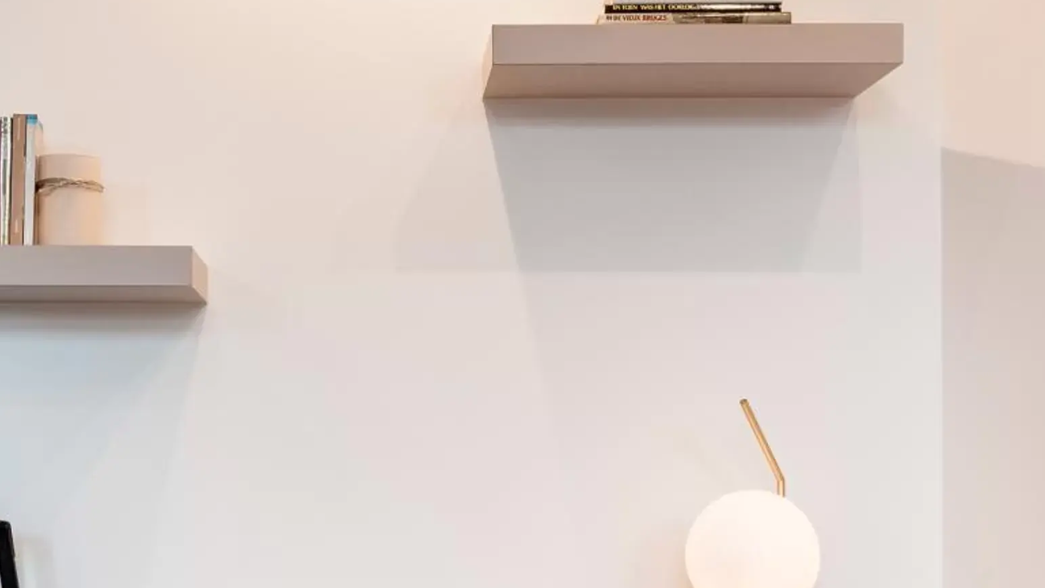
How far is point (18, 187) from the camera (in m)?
2.473
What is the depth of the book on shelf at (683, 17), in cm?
242.6
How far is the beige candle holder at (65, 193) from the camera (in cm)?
250.6
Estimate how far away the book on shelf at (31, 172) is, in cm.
247.7
